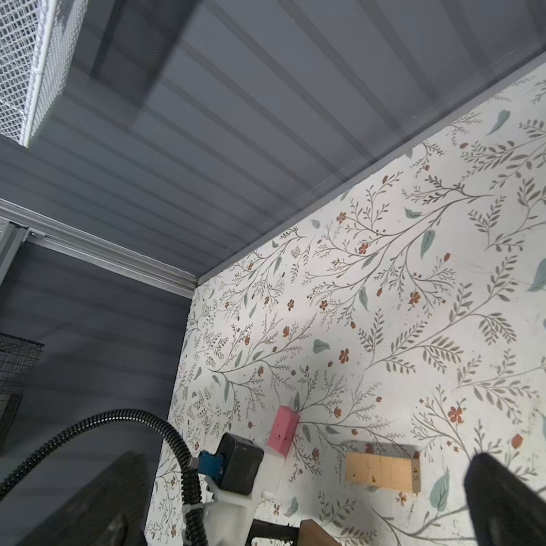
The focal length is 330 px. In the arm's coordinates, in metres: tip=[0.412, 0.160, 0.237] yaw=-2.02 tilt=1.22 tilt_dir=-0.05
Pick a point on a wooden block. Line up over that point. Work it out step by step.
Wooden block: pixel (370, 469)
Spot straight below the gripper: (539, 491)
Error right in the image ≈ -0.132 m
Error up in the image ≈ 0.021 m
Image right, in the arm's axes = (cos(yaw), sin(yaw)) = (cos(-2.02), sin(-2.02)) = (-0.434, -0.901)
Image up, in the arm's axes = (-sin(yaw), cos(yaw)) = (0.901, -0.434)
Move = error right · image right + error up · image up = -0.132 · (-0.434, -0.901) + 0.021 · (0.901, -0.434) = (0.076, 0.110) m
Target = tip + move = (0.412, 0.160) + (0.076, 0.110) = (0.488, 0.270) m
Length of the move = √(0.076² + 0.110²) = 0.134 m
Lined up to begin with (within 0.02 m)? 0.134 ≥ 0.02, so no
